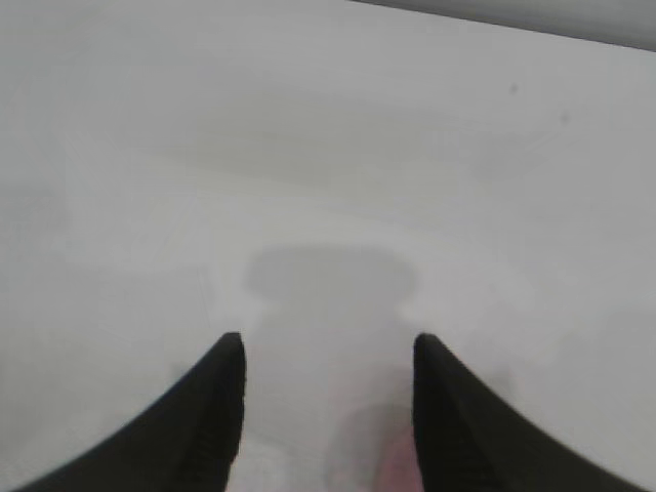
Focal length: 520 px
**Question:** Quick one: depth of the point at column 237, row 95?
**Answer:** 30.0 cm

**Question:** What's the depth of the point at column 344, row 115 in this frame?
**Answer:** 29.6 cm

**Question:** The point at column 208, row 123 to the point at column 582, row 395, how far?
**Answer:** 23.2 cm

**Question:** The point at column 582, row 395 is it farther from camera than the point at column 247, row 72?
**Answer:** No

